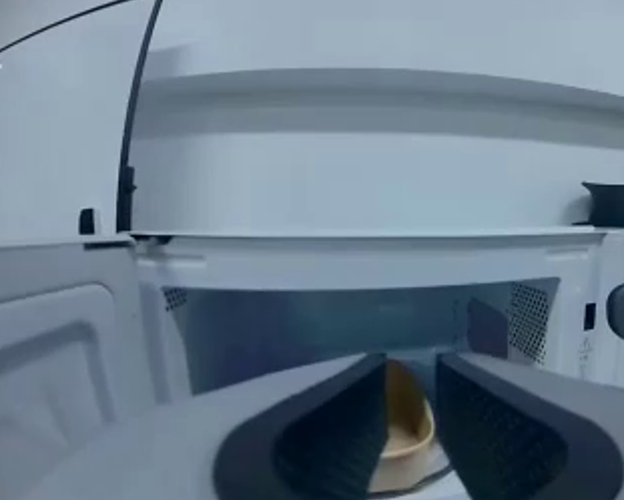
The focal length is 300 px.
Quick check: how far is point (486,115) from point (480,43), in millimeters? 252 mm
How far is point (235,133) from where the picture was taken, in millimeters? 1050 mm
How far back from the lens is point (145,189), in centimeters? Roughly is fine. 115 cm
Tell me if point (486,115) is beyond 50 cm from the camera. yes
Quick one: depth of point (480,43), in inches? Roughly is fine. 28 in
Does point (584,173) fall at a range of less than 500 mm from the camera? no
